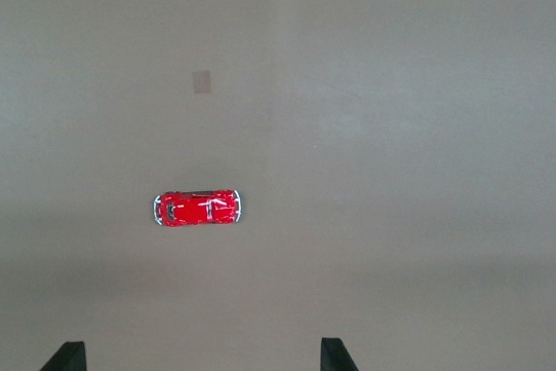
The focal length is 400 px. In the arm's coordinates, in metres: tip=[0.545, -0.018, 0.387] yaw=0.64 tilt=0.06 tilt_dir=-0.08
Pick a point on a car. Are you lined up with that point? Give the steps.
Car: pixel (201, 207)
Spot straight below the gripper: (209, 207)
Gap right in the image ≈ -0.012 m
Gap up in the image ≈ 0.001 m
Image right, in the arm's axes = (cos(yaw), sin(yaw)) = (cos(0.64), sin(0.64)) = (0.802, 0.597)
Image up, in the arm's axes = (-sin(yaw), cos(yaw)) = (-0.597, 0.802)
Move = gap right · image right + gap up · image up = -0.012 · (0.802, 0.597) + 0.001 · (-0.597, 0.802) = (-0.010, -0.006) m
Goal = tip + move = (0.545, -0.018) + (-0.010, -0.006) = (0.535, -0.024) m
Length of the move = √((-0.010)² + (-0.006)²) = 0.012 m
Lined up (within 0.02 m)? 0.012 < 0.02, so yes
